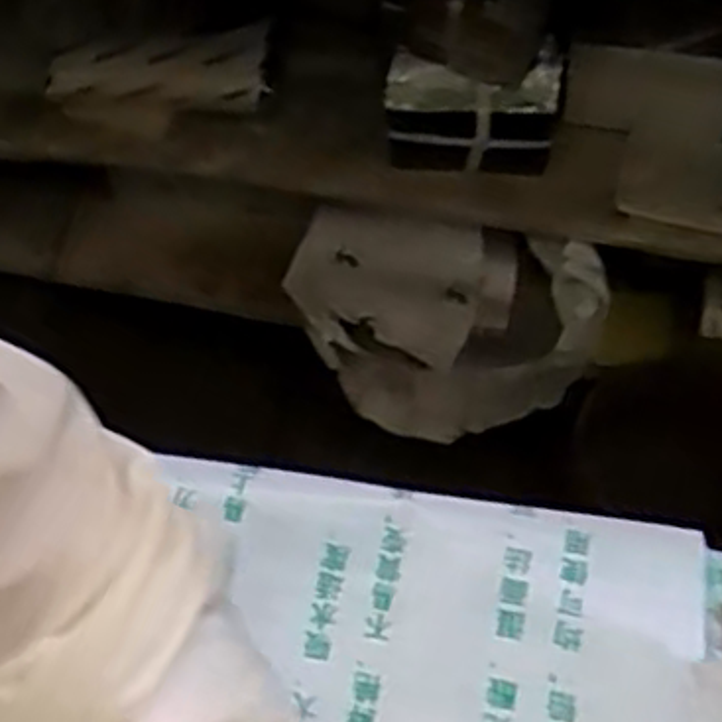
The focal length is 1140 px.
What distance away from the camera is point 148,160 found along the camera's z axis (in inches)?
43.08

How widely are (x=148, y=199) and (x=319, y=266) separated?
276 mm

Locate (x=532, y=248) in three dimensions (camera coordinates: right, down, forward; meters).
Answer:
(0.159, -0.105, 1.066)

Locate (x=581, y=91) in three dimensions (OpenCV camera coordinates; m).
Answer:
(0.206, -0.253, 1.067)

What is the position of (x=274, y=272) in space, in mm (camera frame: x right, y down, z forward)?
(-95, -97, 1239)

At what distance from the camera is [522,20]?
876 millimetres

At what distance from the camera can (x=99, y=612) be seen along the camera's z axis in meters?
0.327

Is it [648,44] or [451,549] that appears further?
[648,44]

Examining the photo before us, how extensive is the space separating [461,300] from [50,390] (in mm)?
786

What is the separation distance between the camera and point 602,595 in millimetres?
534

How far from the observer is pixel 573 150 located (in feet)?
3.374

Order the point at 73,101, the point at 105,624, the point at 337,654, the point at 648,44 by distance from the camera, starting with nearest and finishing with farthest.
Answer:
1. the point at 105,624
2. the point at 337,654
3. the point at 648,44
4. the point at 73,101

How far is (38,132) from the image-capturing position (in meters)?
1.107

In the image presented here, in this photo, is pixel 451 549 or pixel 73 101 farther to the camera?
pixel 73 101

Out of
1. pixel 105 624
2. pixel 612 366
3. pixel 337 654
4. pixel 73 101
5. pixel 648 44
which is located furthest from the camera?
pixel 612 366

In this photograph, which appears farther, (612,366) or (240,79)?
(612,366)

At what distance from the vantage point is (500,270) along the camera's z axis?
1.089 m

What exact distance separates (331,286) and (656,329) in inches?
14.04

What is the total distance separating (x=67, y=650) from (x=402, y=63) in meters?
0.727

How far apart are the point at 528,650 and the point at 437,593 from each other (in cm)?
4.7

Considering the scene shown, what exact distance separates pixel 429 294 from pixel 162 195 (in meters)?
0.353

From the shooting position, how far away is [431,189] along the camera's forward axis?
3.463ft

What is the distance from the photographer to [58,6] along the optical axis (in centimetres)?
93.2
